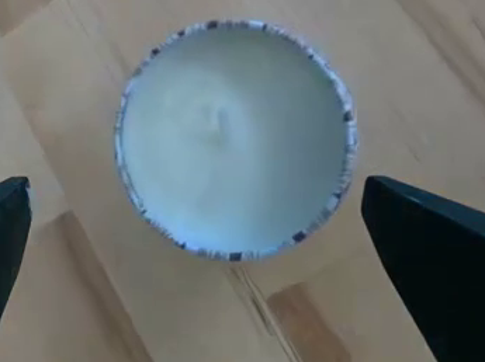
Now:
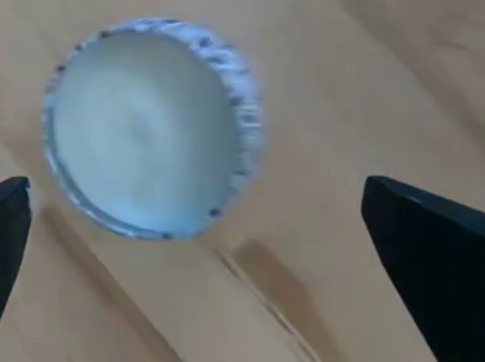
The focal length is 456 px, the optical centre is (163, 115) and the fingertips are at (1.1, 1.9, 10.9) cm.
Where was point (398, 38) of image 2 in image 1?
out of view
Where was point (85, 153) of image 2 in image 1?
[150, 152]
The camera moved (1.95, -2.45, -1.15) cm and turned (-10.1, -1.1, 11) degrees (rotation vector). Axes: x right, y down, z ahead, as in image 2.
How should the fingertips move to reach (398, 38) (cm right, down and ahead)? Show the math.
Same point in image 1: out of view, so can't triangulate
Depth by eye ≈ 13.1 cm
Right of the camera = (x - centre x) · depth / focal length = (398 - 163) · 13.1 / 456 = 6.8 cm
Down from the camera = (y - centre y) · depth / focal length = (38 - 115) · 13.1 / 456 = -2.2 cm
Offset = (right, down, depth) - fingertips = (6.8, -2.2, 13.1) - (1.1, 1.9, 10.9) = (5.7, -4.1, 2.2) cm
If I closed now, would that point be between the fingertips? no
